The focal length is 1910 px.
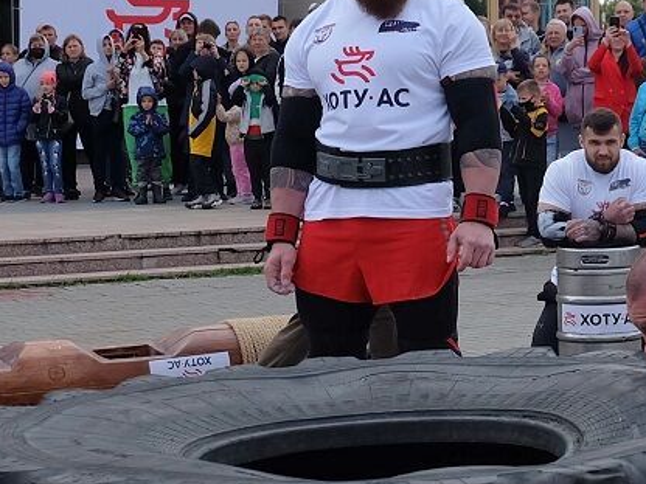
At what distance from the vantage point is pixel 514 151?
18814 millimetres

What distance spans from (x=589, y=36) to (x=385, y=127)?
13836mm

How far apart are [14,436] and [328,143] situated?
252 centimetres

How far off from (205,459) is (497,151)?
242 cm

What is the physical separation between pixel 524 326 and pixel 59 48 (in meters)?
11.3

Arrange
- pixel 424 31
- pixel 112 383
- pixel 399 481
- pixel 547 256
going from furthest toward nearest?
pixel 547 256
pixel 112 383
pixel 424 31
pixel 399 481

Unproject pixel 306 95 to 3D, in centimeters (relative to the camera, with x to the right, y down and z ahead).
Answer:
(-5, -49, 639)

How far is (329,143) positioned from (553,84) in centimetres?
1269

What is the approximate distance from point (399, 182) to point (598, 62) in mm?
13199

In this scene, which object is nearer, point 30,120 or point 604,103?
point 604,103

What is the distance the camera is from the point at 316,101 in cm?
640

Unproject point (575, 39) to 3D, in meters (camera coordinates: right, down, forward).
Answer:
(2.53, -2.03, 19.26)

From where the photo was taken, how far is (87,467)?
3.61m

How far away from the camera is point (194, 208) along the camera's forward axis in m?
20.8

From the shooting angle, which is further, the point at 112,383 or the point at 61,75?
the point at 61,75

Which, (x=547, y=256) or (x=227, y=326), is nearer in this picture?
(x=227, y=326)

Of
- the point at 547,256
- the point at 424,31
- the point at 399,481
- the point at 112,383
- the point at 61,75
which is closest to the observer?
the point at 399,481

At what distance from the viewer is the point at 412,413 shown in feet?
14.8

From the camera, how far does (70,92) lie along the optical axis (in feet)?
72.8

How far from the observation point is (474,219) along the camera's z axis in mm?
6144

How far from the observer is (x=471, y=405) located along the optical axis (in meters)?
4.53

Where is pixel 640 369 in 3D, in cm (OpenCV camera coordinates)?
(74, 30, 444)

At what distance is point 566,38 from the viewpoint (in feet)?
66.5
